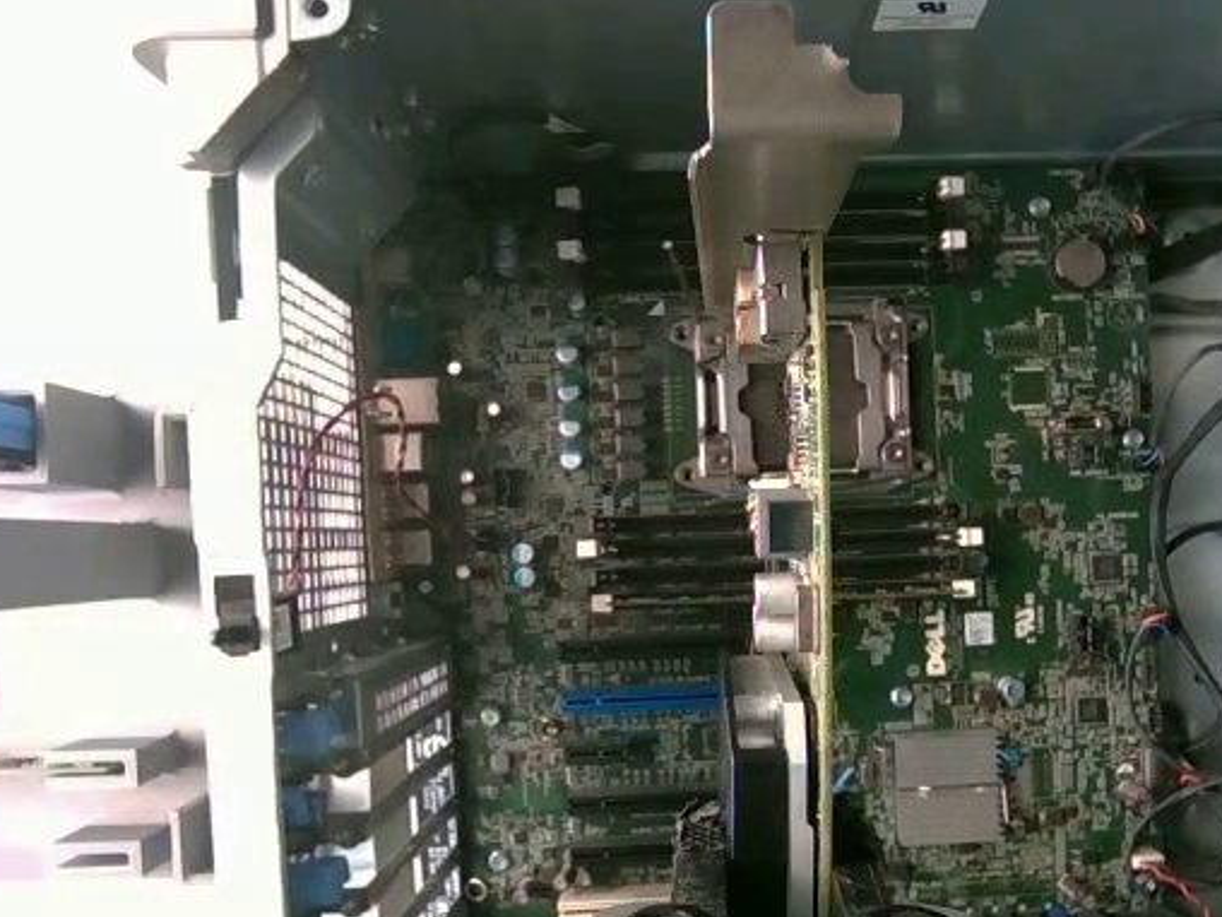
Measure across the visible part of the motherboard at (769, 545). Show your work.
True span ≈ 29.9 cm
Edge pixels: (391, 561), (1144, 531)
Span in pixels = √((1144 − 391)² + (561 − 531)²) = 754 px
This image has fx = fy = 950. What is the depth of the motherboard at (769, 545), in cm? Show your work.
Distance = focal length × true span ÷ span in pixels = 950 × 29.9 ÷ 754 = 37.7 cm
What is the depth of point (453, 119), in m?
0.32
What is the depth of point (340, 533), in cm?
31.8
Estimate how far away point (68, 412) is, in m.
0.35
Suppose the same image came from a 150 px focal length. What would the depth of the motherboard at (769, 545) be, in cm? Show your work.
Distance = focal length × true span ÷ span in pixels = 150 × 29.9 ÷ 754 = 5.9 cm
